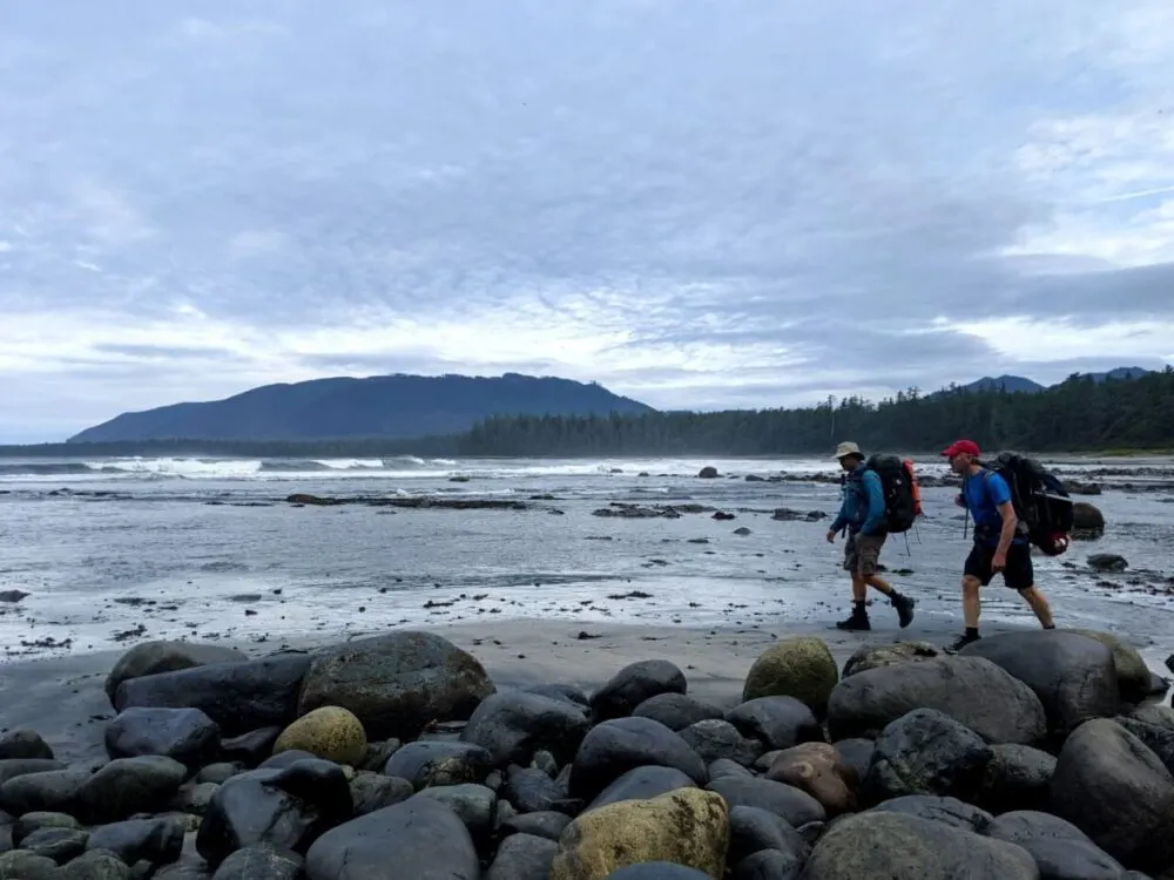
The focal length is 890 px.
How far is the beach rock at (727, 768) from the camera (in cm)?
527.7
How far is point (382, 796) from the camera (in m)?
4.961
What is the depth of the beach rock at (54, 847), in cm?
443.8
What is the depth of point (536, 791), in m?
5.098
